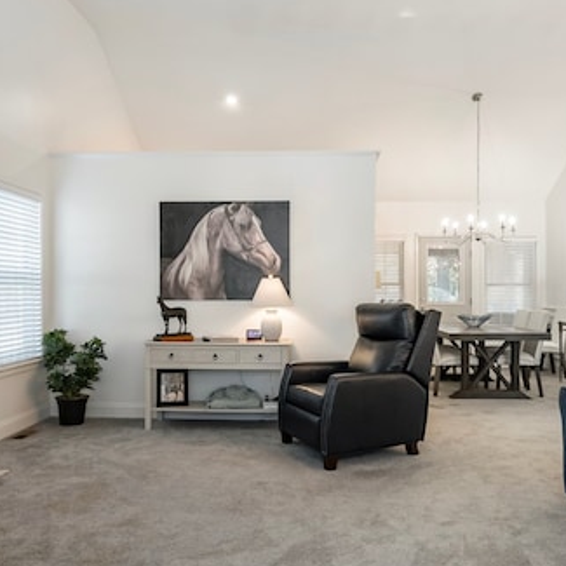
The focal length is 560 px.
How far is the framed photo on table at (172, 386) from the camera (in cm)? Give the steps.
Endpoints: (172, 369), (172, 407)
Actual span: about 31.5 cm
Apparent span = 407 - 369 = 38 px
Distance from the camera = focal length * actual span / apparent span = 560 * 31.5 / 38 = 464.2 cm
